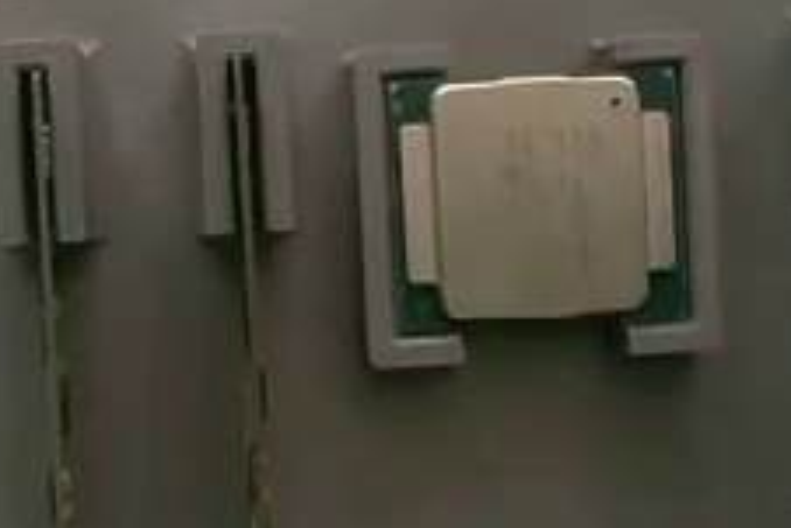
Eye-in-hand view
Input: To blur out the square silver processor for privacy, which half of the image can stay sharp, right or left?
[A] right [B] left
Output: B
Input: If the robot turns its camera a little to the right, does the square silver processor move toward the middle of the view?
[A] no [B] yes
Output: B
